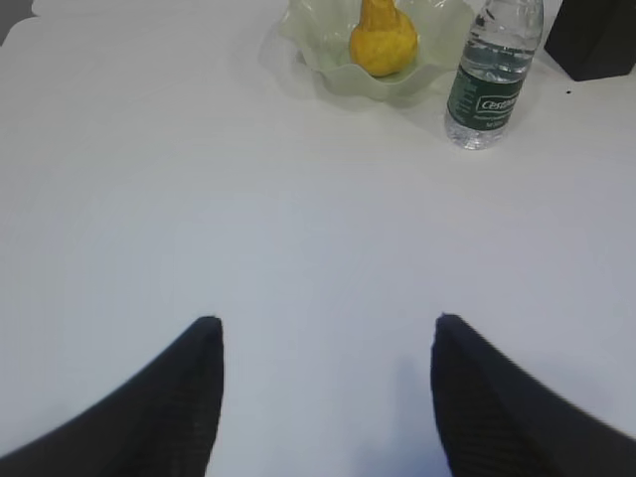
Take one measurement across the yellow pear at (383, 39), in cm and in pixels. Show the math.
Actual span ≈ 7.3 cm
Edge pixels: (350, 39), (417, 39)
Apparent span = 417 - 350 = 67 px
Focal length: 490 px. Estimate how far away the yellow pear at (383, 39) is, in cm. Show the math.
Distance = focal length · actual span / apparent span = 490 · 7.3 / 67 = 53.4 cm
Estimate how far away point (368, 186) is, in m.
0.456
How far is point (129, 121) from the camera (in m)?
0.508
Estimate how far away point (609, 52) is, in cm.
53.6
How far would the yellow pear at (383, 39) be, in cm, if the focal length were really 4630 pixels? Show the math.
Distance = focal length · actual span / apparent span = 4630 · 7.3 / 67 = 504.5 cm
